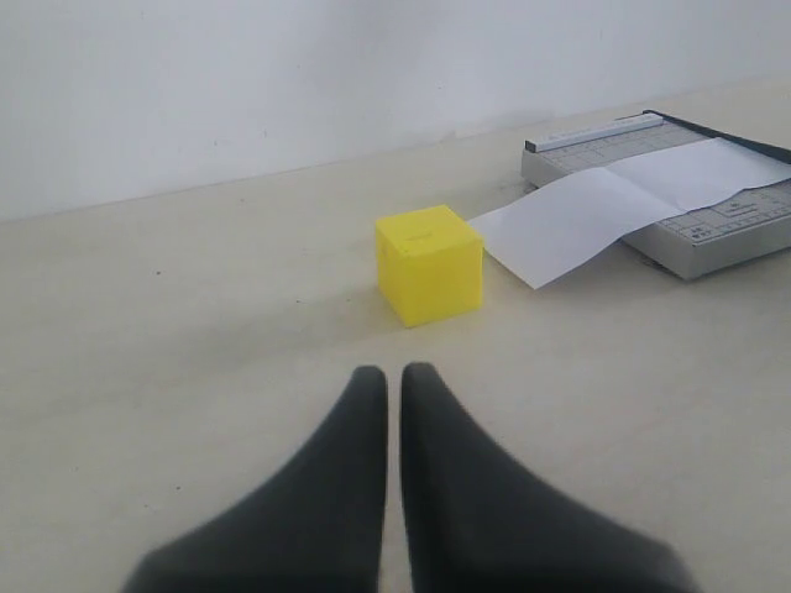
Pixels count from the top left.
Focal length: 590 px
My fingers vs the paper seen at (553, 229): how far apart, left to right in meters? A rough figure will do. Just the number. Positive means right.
+0.14
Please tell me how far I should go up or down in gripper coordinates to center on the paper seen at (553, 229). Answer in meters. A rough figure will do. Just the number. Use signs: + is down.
+0.07
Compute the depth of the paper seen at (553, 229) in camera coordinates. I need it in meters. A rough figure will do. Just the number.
0.48
